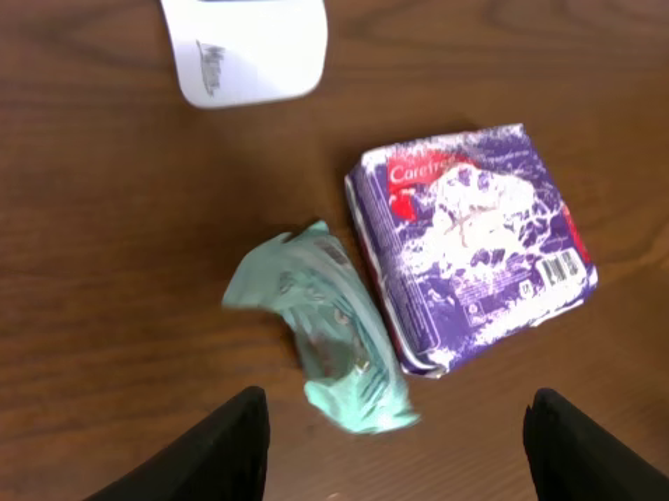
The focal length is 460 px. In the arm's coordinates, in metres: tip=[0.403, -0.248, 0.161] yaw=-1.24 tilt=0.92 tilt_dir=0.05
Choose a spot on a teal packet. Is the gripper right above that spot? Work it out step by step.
Teal packet: pixel (297, 280)
Going straight down, the gripper lands at: (285, 435)
Offset right in the image ≈ -0.008 m (measured in the arm's xy plane; from this camera angle, the point appears right of the landing spot)
Offset up in the image ≈ 0.069 m
Image right, in the arm's axes = (cos(yaw), sin(yaw)) = (cos(-1.24), sin(-1.24)) = (0.325, -0.946)
Image up, in the arm's axes = (-sin(yaw), cos(yaw)) = (0.946, 0.325)
Move = offset right * image right + offset up * image up = -0.008 * (0.325, -0.946) + 0.069 * (0.946, 0.325) = (0.063, 0.030) m
Goal = tip + move = (0.403, -0.248) + (0.063, 0.030) = (0.466, -0.218) m
Length of the move = sqrt(0.063^2 + 0.030^2) = 0.070 m
Lined up (within 0.02 m)? 0.070 >= 0.02, so no
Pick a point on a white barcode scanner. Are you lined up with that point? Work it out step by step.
White barcode scanner: pixel (247, 42)
Going straight down, the gripper lands at: (285, 435)
Offset right in the image ≈ -0.050 m
Offset up in the image ≈ 0.200 m
Image right, in the arm's axes = (cos(yaw), sin(yaw)) = (cos(-1.24), sin(-1.24)) = (0.325, -0.946)
Image up, in the arm's axes = (-sin(yaw), cos(yaw)) = (0.946, 0.325)
Move = offset right * image right + offset up * image up = -0.050 * (0.325, -0.946) + 0.200 * (0.946, 0.325) = (0.173, 0.112) m
Goal = tip + move = (0.403, -0.248) + (0.173, 0.112) = (0.576, -0.136) m
Length of the move = sqrt(0.173^2 + 0.112^2) = 0.206 m
Lined up (within 0.02 m)? 0.206 >= 0.02, so no
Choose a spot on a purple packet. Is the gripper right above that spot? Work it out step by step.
Purple packet: pixel (483, 267)
Going straight down, the gripper lands at: (285, 435)
Offset right in the image ≈ 0.084 m
Offset up in the image ≈ 0.081 m
Image right, in the arm's axes = (cos(yaw), sin(yaw)) = (cos(-1.24), sin(-1.24)) = (0.325, -0.946)
Image up, in the arm's axes = (-sin(yaw), cos(yaw)) = (0.946, 0.325)
Move = offset right * image right + offset up * image up = 0.084 * (0.325, -0.946) + 0.081 * (0.946, 0.325) = (0.104, -0.053) m
Goal = tip + move = (0.403, -0.248) + (0.104, -0.053) = (0.507, -0.301) m
Length of the move = sqrt(0.104^2 + (-0.053)^2) = 0.117 m
Lined up (within 0.02 m)? 0.117 >= 0.02, so no
